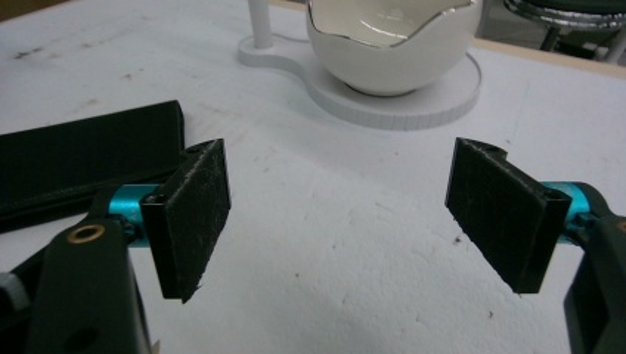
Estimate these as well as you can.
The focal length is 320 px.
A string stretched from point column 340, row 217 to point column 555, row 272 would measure 12.3 cm.
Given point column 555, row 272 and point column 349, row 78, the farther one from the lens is point column 349, row 78.
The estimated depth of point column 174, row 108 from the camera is 26.4 cm.
